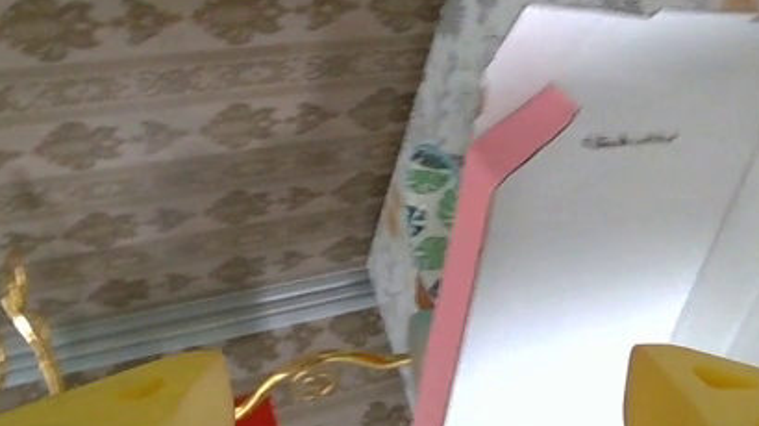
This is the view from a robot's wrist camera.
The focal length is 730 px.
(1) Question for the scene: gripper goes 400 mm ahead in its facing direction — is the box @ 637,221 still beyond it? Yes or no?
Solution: No
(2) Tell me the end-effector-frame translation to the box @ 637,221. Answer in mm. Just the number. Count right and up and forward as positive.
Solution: (88, -92, 173)
